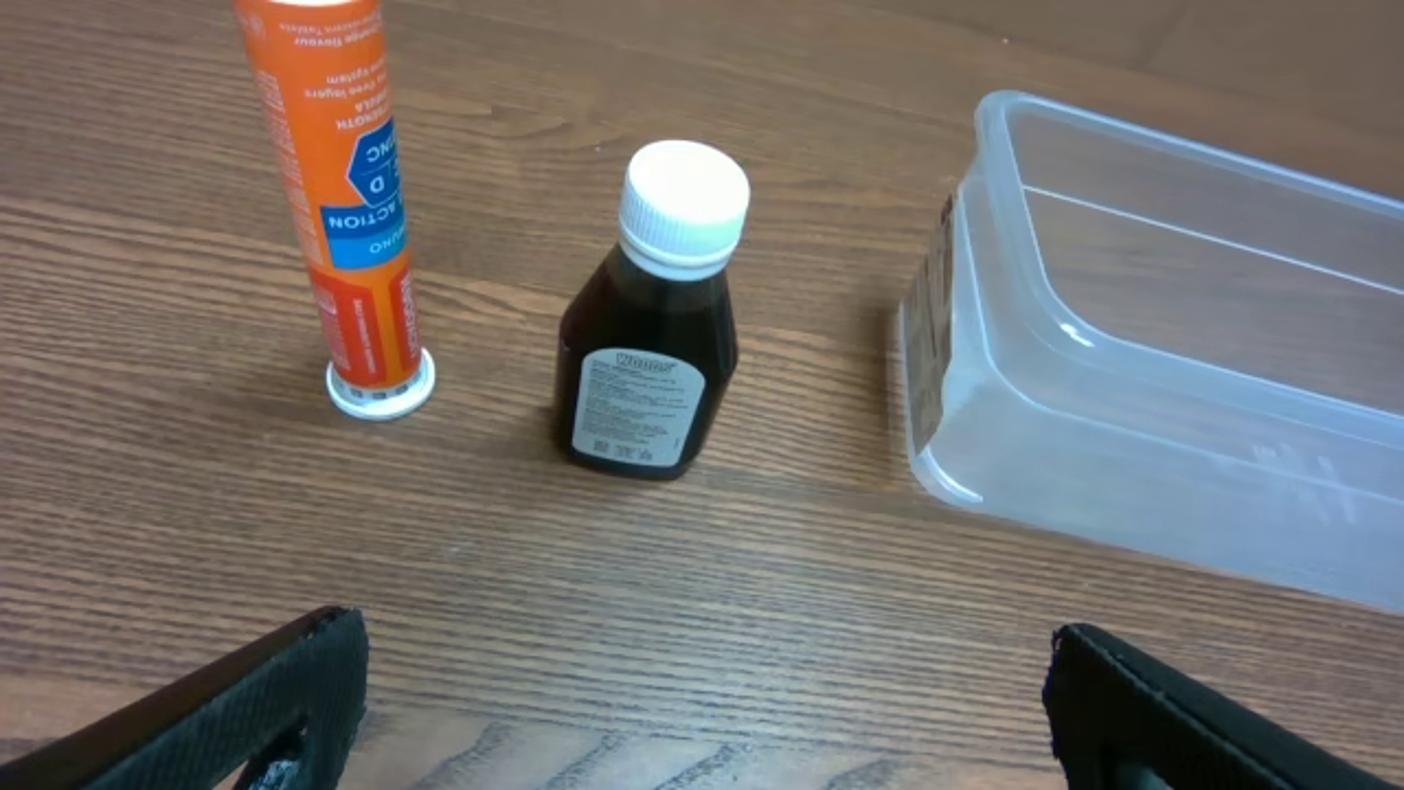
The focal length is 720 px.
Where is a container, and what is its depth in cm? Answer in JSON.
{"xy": [1152, 308], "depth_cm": 32.4}
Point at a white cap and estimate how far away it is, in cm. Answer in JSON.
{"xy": [685, 200], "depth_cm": 16.0}
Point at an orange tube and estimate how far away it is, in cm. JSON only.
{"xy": [314, 40], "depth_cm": 13.9}
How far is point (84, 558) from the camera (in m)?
0.190
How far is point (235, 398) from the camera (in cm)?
22.8
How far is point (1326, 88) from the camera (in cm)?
58.0
